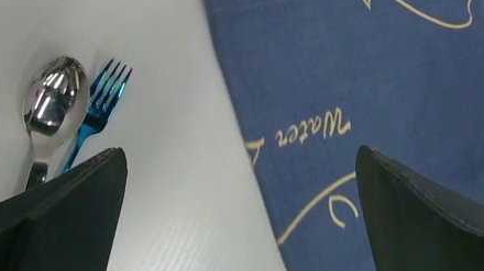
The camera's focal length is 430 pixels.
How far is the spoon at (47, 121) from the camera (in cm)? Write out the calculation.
Physical size ≈ 3.7 cm
Endpoints: (23, 110), (74, 135)
Size in pixels = √((74 - 23)² + (135 - 110)²) = 57 px
Depth = focal length · physical size / size in pixels = 430 · 3.7 / 57 = 27.9 cm
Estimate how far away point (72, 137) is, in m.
0.307
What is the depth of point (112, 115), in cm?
32.1
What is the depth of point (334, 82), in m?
0.426
